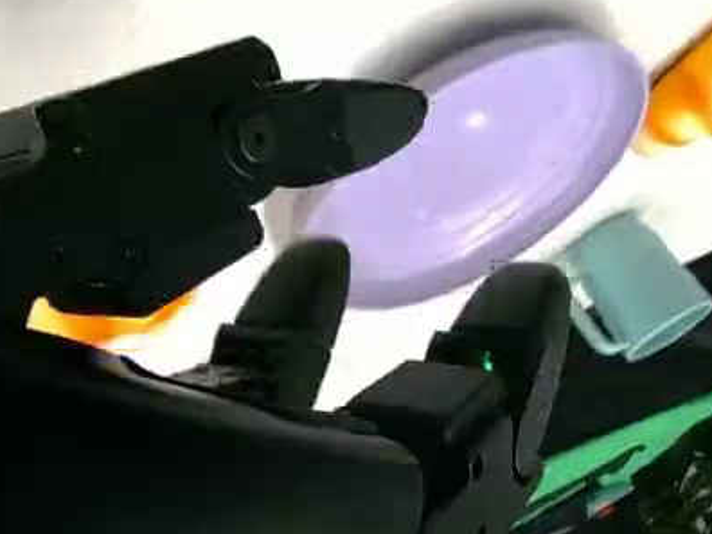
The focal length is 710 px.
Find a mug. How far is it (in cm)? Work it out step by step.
Pixel: (633, 281)
Edge pixels: (579, 237), (670, 343)
Apparent size = sqrt((670 - 579)^2 + (343 - 237)^2) = 140 px
True size: about 11.4 cm
Depth = focal length * true size / apparent size = 710 * 11.4 / 140 = 57.8 cm
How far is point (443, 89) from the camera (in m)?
0.275
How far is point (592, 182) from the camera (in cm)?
42.3
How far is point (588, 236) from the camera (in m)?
0.553
